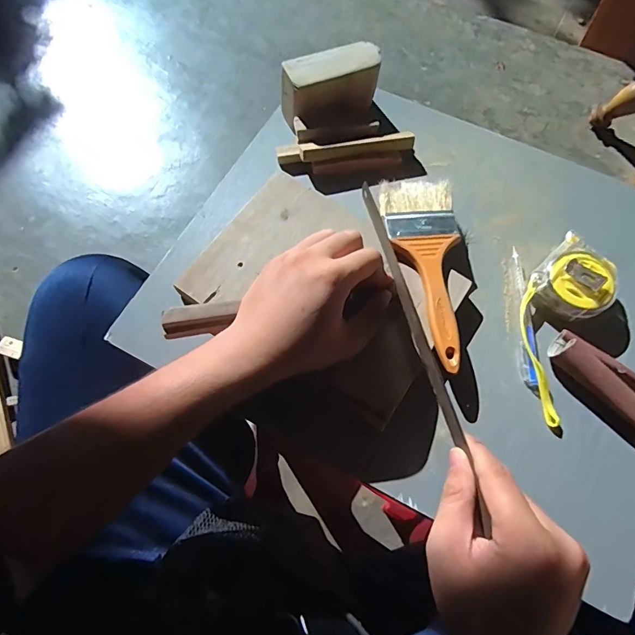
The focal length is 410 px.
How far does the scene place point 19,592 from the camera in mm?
276

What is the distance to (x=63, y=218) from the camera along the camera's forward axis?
101.3 cm

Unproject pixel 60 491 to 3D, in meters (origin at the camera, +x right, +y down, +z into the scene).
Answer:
(-0.185, 0.125, 0.285)

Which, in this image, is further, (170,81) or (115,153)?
(115,153)

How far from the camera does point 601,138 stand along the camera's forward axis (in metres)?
1.173

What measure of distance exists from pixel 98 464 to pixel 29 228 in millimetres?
987

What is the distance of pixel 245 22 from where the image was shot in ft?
4.297

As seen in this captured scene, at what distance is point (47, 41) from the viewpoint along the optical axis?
51.44 inches

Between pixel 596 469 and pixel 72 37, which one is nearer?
pixel 596 469

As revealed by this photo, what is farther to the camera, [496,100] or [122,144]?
[122,144]

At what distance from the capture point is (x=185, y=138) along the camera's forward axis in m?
1.135

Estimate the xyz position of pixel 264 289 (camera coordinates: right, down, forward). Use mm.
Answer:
(-40, -21, 307)

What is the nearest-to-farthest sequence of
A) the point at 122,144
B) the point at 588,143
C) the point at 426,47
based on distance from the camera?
the point at 588,143 → the point at 426,47 → the point at 122,144

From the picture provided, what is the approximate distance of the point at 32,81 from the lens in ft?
3.960

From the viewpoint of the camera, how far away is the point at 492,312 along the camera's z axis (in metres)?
0.379

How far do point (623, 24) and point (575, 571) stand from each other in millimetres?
1656

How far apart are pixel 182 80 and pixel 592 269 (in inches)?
50.41

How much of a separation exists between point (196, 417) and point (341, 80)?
355 mm

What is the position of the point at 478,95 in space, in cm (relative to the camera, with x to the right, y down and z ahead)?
(47.7, -65.5, 122.7)

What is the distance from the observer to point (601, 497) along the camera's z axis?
0.321 meters

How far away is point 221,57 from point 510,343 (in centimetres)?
128.0

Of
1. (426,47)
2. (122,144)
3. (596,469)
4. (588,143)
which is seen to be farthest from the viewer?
(122,144)

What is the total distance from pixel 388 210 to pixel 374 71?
0.161m
